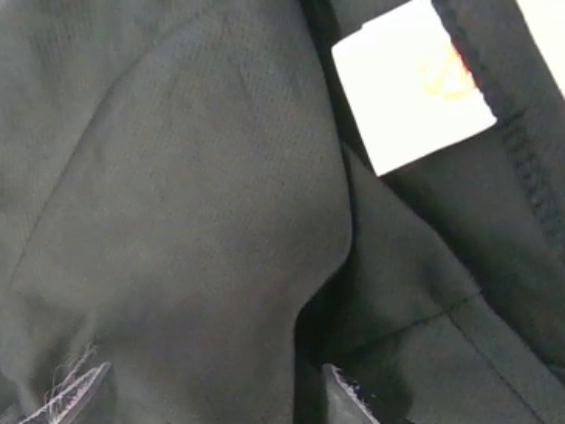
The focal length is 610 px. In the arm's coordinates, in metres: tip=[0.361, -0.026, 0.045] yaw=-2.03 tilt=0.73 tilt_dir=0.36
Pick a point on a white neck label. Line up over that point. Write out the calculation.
White neck label: pixel (412, 64)
Going straight down, the gripper lands at: (242, 363)
Offset right in the image ≈ 0.031 m
Offset up in the image ≈ 0.073 m
Image right, in the arm's axes = (cos(yaw), sin(yaw)) = (cos(-2.03), sin(-2.03)) = (-0.443, -0.896)
Image up, in the arm's axes = (-sin(yaw), cos(yaw)) = (0.896, -0.443)
Move = offset right × image right + offset up × image up = 0.031 × (-0.443, -0.896) + 0.073 × (0.896, -0.443) = (0.052, -0.060) m
New position = tip + move = (0.361, -0.026) + (0.052, -0.060) = (0.413, -0.086) m
Length of the move = √(0.052² + (-0.060)²) = 0.079 m
Already lined up (within 0.02 m)? 0.079 ≥ 0.02, so no
